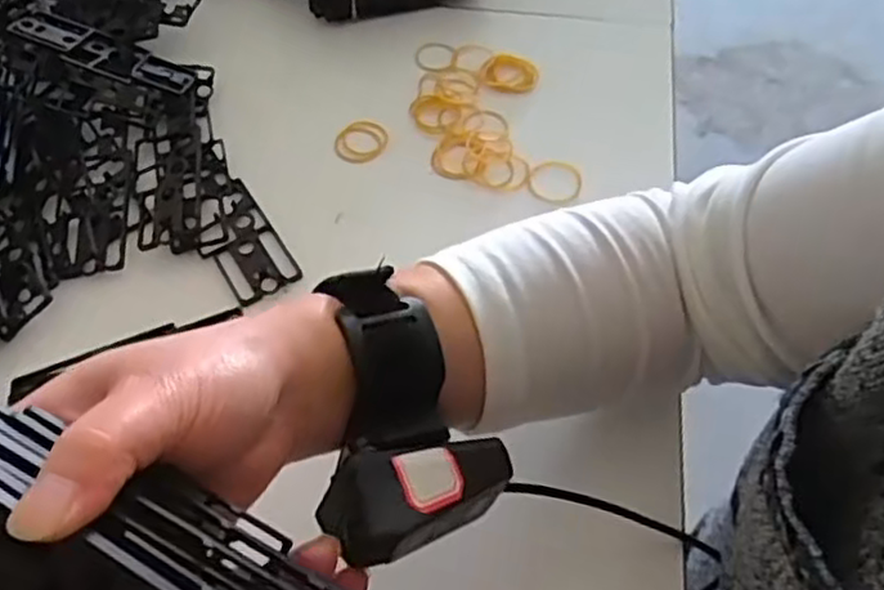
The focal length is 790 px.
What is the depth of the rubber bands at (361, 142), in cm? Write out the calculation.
Endpoints: (334, 142), (388, 142)
Physical size ≈ 3.4 cm
Apparent size = 388 − 334 = 54 px
Distance = focal length × physical size / apparent size = 790 × 3.4 / 54 = 49.7 cm
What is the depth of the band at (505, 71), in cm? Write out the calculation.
Endpoints: (478, 73), (539, 73)
Physical size ≈ 4.0 cm
Apparent size = 539 − 478 = 61 px
Distance = focal length × physical size / apparent size = 790 × 4.0 / 61 = 51.8 cm
